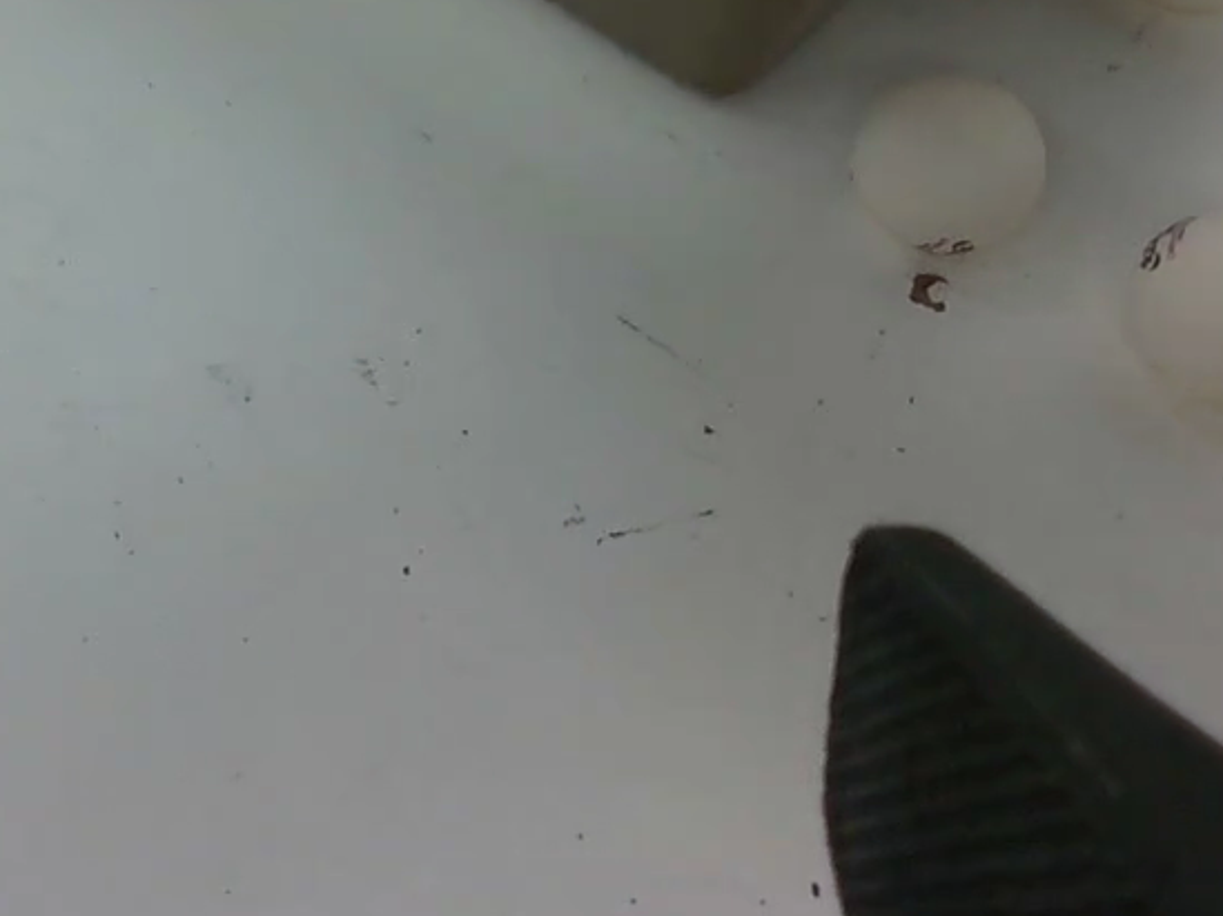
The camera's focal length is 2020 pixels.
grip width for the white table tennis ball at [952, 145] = 1.6 in.
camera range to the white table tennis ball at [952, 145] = 17.0 in.
